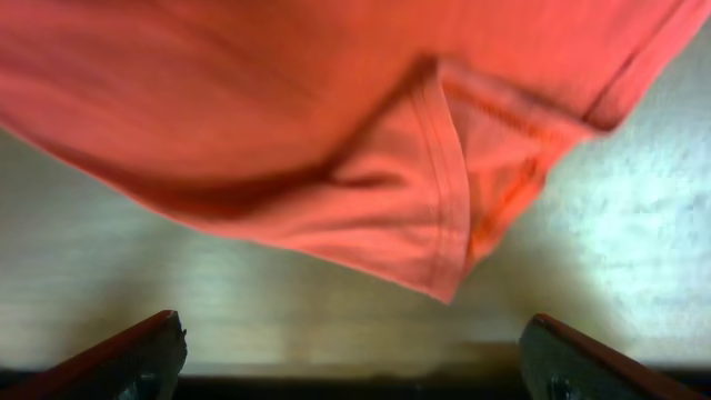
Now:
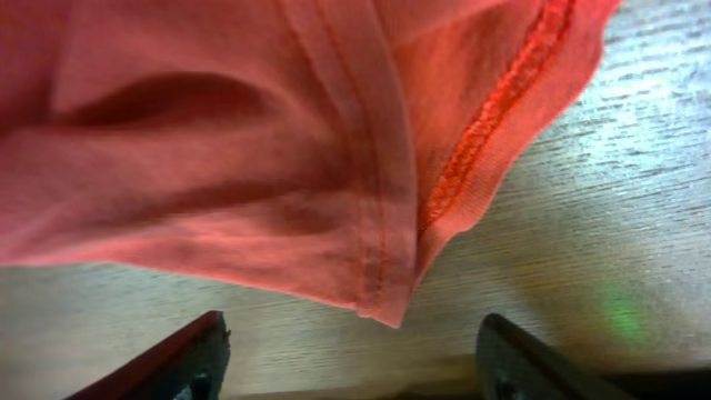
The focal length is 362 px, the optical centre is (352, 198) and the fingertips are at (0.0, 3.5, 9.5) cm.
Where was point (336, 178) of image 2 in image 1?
[432, 220]
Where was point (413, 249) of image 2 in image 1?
[462, 260]
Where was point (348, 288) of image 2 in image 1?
[424, 278]
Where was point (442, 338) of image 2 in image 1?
[466, 326]
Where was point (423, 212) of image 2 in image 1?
[469, 242]
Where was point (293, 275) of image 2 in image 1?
[394, 270]
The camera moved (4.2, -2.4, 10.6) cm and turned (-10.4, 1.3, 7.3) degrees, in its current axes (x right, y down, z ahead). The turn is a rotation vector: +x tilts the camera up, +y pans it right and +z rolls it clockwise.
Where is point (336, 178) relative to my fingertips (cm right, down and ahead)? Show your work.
Match in image 1: (432, 220)
Lens distortion: small
Without the rotation = (432, 220) rotated by (10.4, -1.3, -7.3) degrees = (422, 144)
Shift in x = 422 − 336 = 86 px
Pixels from centre = 422 − 352 = 70 px
Depth = (focal length × move right − pixels from centre × move ahead) / shift = (362 × 4.2 − 70 × 10.6) / 86 = (1520.4 − 742) / 86 = 778.4 / 86 = 9.1 cm
Right of the camera = (x − centre x) × depth / focal length = (336 − 352) × 9.1 / 362 = -0.4 cm
Down from the camera = (y − centre y) × depth / focal length = (178 − 198) × 9.1 / 362 = -0.5 cm
From the fingertips = (right, down, depth) − fingertips = (-0.4, -0.5, 9.1) − (0.0, 3.5, 9.5) = (-0.4, -4.0, -0.4) cm
Is that point where the fingertips would close? no
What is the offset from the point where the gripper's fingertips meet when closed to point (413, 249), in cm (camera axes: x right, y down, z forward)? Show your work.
Match in image 1: (462, 260)
Lens distortion: small
Without the rotation = (462, 260) rotated by (10.4, -1.3, -7.3) degrees = (455, 180)
Shift in y = 180 − 249 = -69 px
Pixels from centre = 180 − 198 = -18 px
Depth = (focal length × move down − pixels from centre × move ahead) / shift = (362 × (-2.4) − (-18) × 10.6) / (-69) = (-868.8 − (-190.8)) / (-69) = -678 / (-69) = 9.8 cm
Right of the camera = (x − centre x) × depth / focal length = (413 − 352) × 9.8 / 362 = 1.7 cm
Down from the camera = (y − centre y) × depth / focal length = (249 − 198) × 9.8 / 362 = 1.4 cm
From the fingertips = (right, down, depth) − fingertips = (1.7, 1.4, 9.8) − (0.0, 3.5, 9.5) = (1.7, -2.1, 0.3) cm
Is that point where the fingertips would close? maybe
